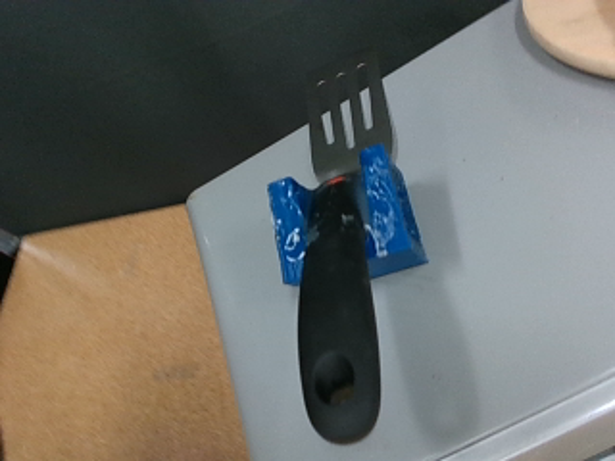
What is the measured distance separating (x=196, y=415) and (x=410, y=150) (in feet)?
1.205

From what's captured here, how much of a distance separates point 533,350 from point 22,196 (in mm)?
635

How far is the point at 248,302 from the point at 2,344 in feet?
1.767

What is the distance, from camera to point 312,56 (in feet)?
1.618

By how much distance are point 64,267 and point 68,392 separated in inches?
6.34

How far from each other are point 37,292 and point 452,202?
601 millimetres

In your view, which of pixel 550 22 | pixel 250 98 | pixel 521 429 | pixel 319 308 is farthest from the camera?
pixel 250 98

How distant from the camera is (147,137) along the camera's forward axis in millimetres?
586

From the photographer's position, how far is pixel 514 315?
0.712 ft

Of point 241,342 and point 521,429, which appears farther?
point 241,342

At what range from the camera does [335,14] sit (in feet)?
1.510

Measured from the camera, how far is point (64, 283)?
27.20 inches

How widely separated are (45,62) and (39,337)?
0.316 meters

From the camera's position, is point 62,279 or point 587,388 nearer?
point 587,388

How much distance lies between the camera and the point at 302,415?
0.765ft

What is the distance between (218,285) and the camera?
0.281 meters

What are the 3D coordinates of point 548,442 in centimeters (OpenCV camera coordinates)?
(7.7, 7.1, 19.8)

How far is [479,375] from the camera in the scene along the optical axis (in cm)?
21.2

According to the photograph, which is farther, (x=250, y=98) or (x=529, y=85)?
(x=250, y=98)

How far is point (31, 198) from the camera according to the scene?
683mm

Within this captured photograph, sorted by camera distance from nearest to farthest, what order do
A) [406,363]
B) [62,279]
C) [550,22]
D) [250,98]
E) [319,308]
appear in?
[319,308]
[406,363]
[550,22]
[250,98]
[62,279]

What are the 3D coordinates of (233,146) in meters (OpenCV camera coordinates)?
(-0.085, -0.083, 0.594)

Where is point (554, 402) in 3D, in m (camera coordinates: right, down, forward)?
(0.080, 0.058, 0.200)
